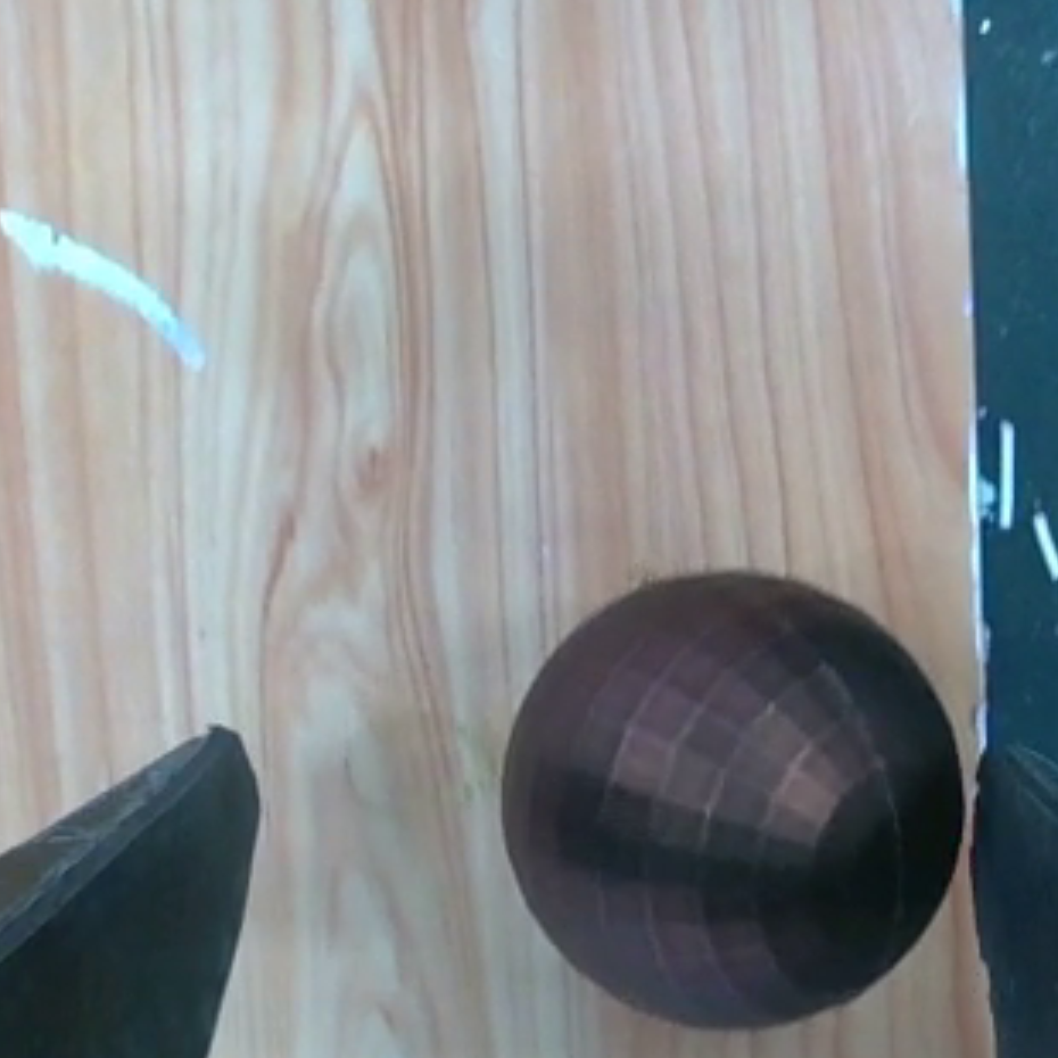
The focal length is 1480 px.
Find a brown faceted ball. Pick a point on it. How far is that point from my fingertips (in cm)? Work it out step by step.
Where the fingertips would meet: at (606, 777), depth ≈ 14.9 cm
Brown faceted ball: at (728, 759), depth ≈ 13.5 cm
Forward = object depth - fingertip depth = 13.5 - 14.9 = -1.4 cm
Right of the fingertips ≈ 1.1 cm
Down from the fingertips ≈ -0.3 cm
Total distance = √(forward² + right² + down²) = √((-1.4)² + 1.1² + (-0.3)²) = 1.8 cm
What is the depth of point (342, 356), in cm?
18.6
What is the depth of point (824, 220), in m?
0.17
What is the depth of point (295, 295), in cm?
18.7
